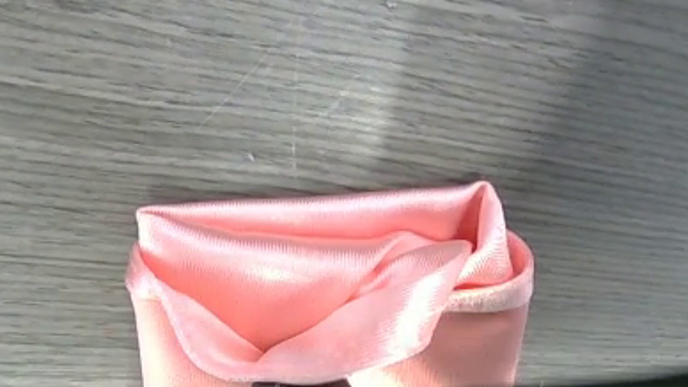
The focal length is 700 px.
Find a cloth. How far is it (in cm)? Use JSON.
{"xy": [394, 292], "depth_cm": 14.6}
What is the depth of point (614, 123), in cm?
15.5
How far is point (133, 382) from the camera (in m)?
0.152
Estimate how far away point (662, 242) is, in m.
0.177
